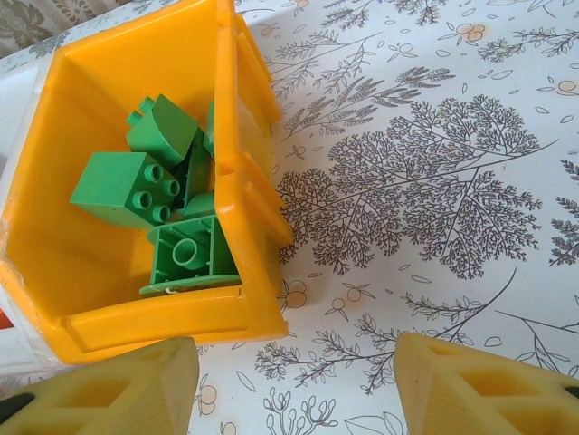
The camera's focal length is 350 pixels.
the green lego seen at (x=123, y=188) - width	5 cm
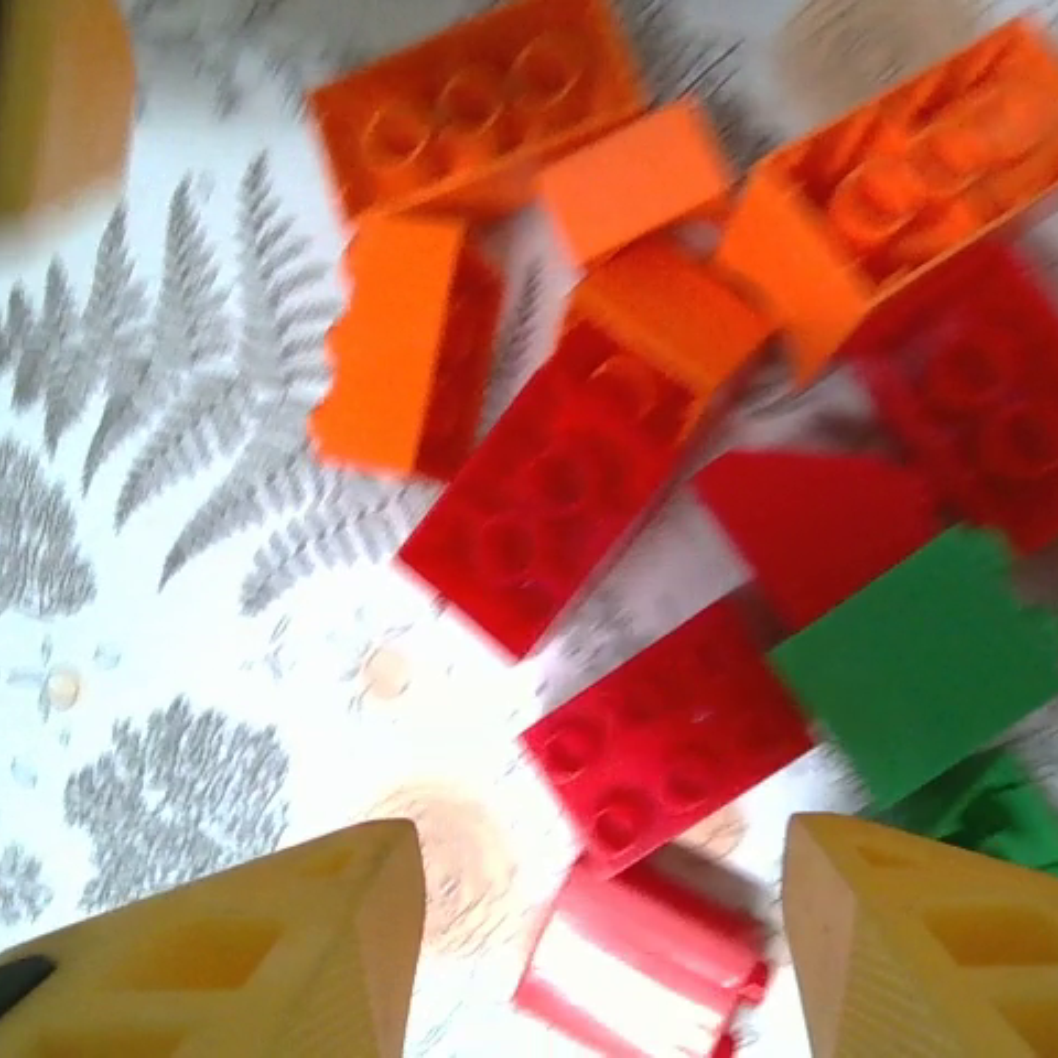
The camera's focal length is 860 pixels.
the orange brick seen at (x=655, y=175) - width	2 cm
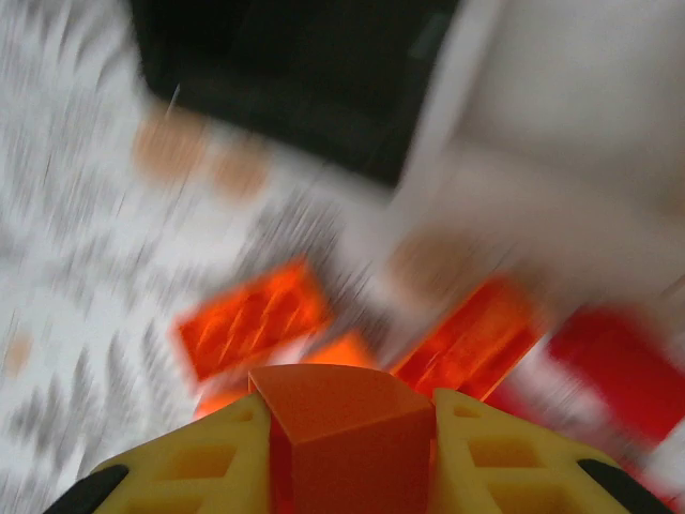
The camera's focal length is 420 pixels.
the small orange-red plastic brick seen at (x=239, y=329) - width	3 cm
